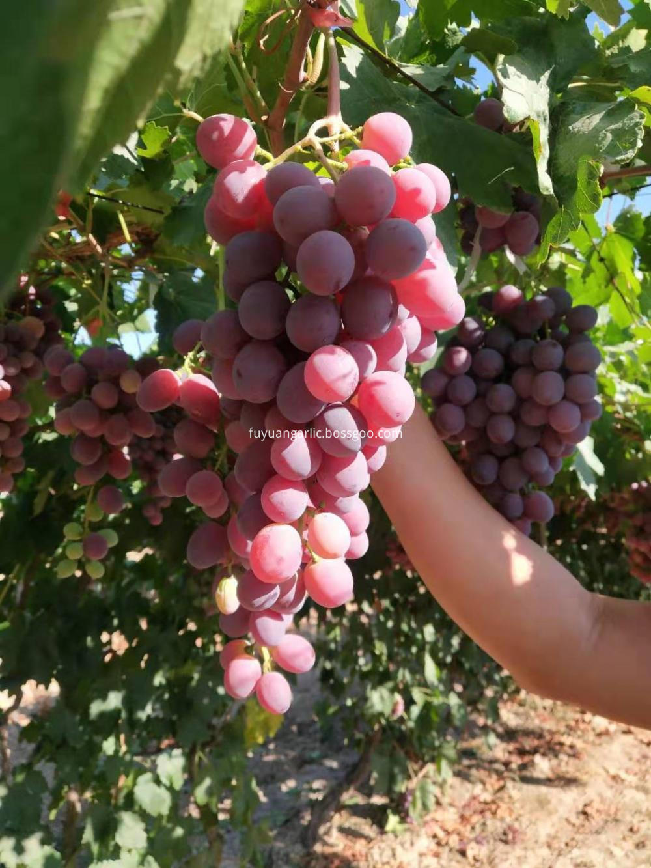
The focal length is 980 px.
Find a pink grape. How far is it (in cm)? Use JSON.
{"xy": [303, 213], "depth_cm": 38.6}
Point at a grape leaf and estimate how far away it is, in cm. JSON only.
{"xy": [439, 133], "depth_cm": 52.7}
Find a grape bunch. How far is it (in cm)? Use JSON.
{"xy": [303, 378], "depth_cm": 41.1}
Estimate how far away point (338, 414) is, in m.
0.422
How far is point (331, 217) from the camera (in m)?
0.393
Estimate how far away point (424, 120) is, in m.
0.523
